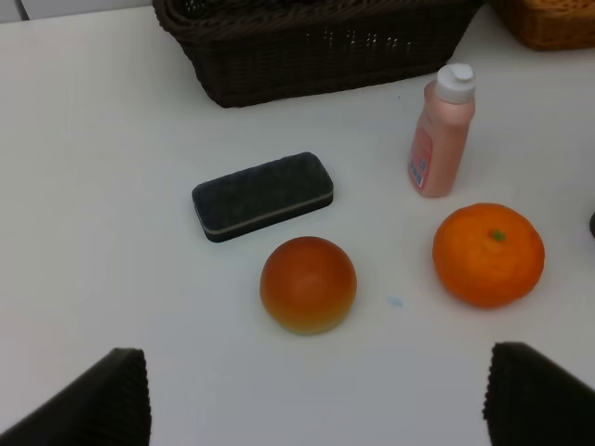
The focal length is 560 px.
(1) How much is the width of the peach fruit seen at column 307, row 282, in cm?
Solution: 6.1 centimetres.
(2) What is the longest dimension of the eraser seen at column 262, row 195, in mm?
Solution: 104 millimetres.
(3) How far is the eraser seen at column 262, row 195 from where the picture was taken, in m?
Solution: 0.419 metres.
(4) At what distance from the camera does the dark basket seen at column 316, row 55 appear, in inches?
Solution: 18.6 inches.
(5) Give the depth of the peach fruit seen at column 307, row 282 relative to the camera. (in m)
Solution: 0.338 metres.
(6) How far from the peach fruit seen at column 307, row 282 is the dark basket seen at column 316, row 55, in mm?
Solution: 222 millimetres.
